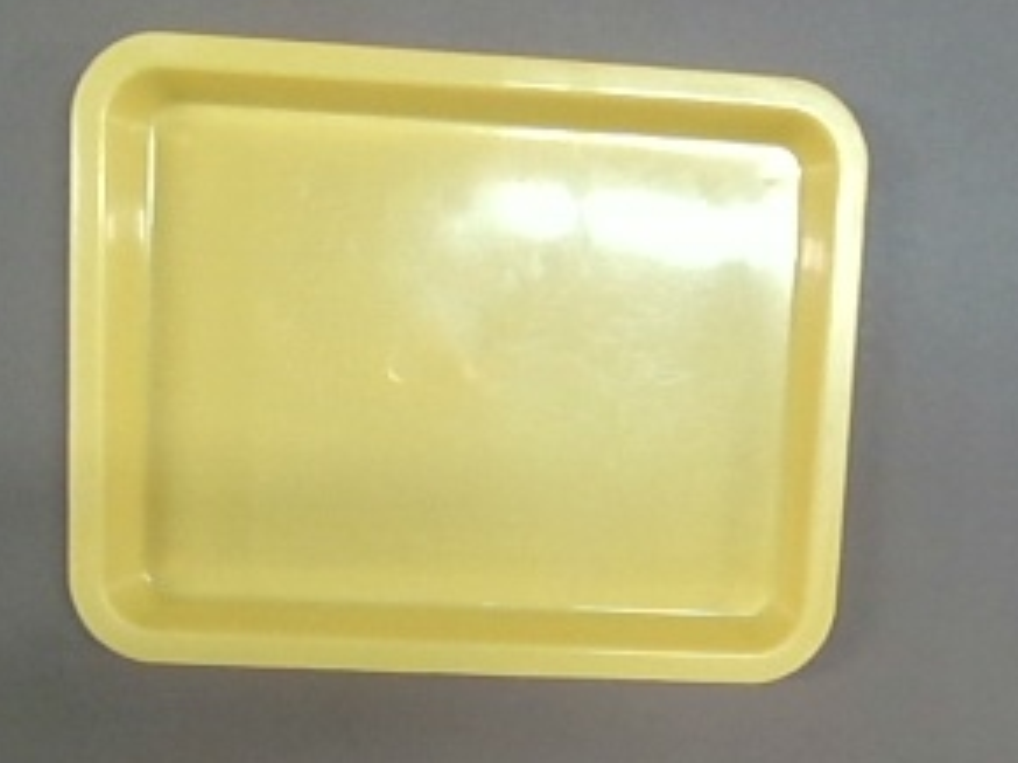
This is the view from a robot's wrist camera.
Could a parallel gripper set to 70 centimeters close around the yellow tray?
a: No
b: Yes

b: Yes

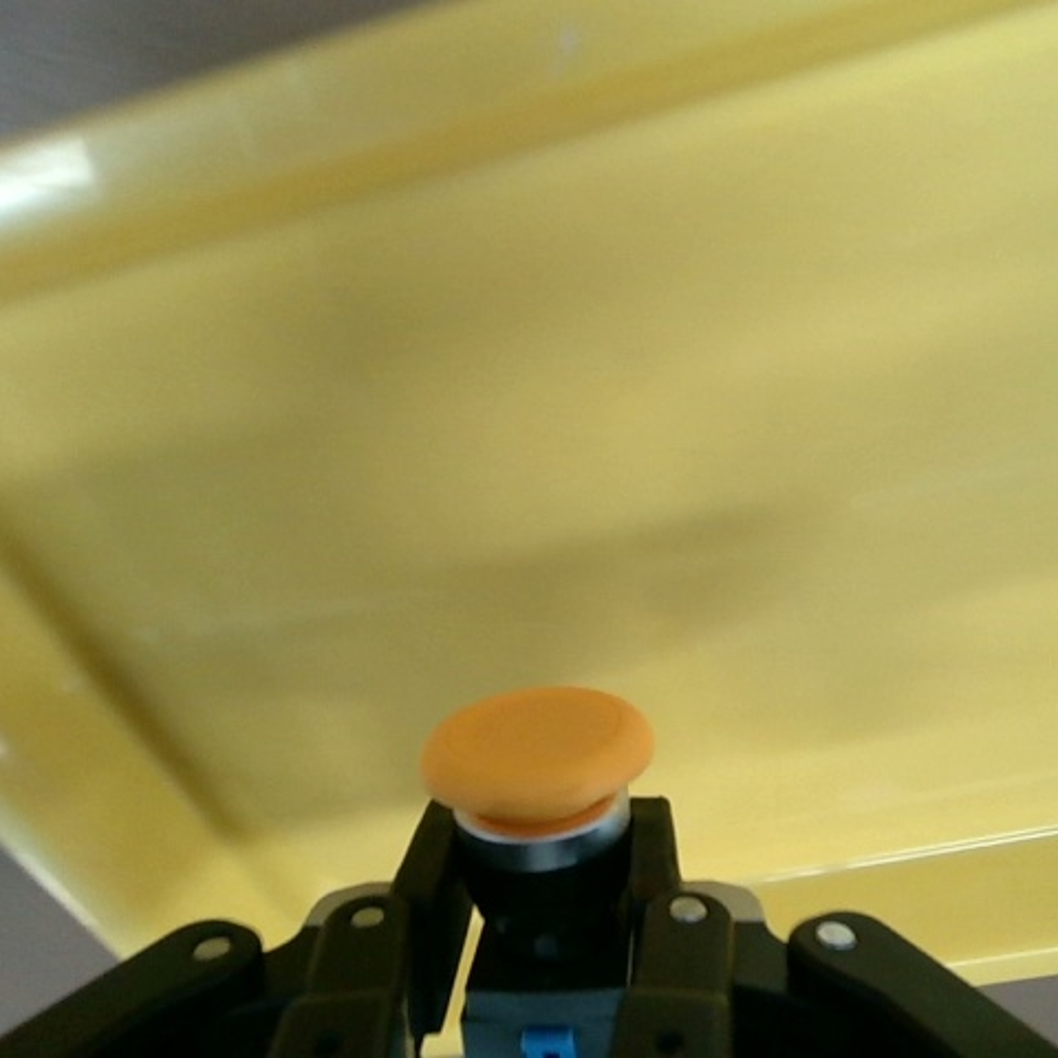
Could a parallel gripper set to 2 centimeters close around the orange-yellow-capped button?
a: No
b: Yes

a: No

